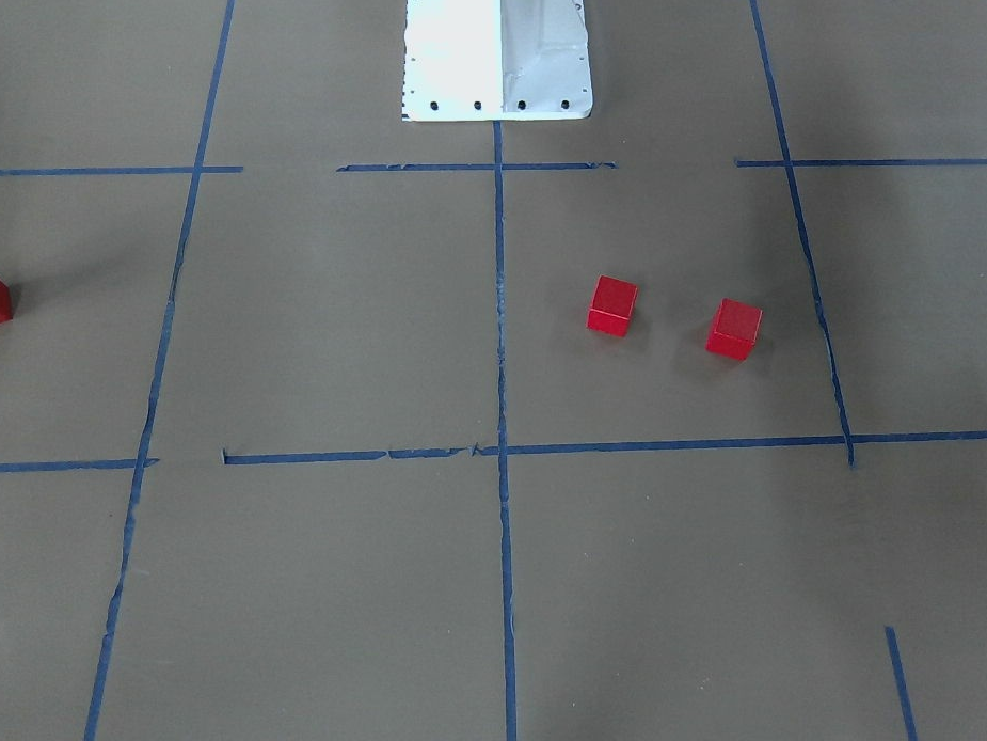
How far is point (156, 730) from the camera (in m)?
0.70
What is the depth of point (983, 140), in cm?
106.2
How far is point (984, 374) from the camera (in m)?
0.90
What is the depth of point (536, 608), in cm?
76.7
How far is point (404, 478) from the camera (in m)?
0.82
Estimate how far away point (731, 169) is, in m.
1.01
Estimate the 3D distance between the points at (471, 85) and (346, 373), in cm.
45.2
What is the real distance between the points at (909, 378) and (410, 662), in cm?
65.8
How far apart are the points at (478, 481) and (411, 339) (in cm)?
19.4
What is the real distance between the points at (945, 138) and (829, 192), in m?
0.21
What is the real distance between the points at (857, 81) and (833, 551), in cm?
69.4
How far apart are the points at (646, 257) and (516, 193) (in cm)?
19.1
